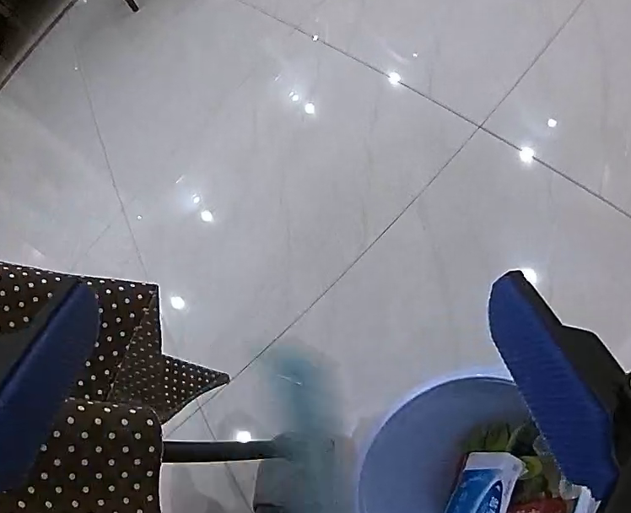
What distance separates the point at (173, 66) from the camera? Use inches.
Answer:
74.8 inches
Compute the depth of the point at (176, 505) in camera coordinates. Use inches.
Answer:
37.7 inches
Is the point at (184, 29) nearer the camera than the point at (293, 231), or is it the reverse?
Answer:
The point at (293, 231)
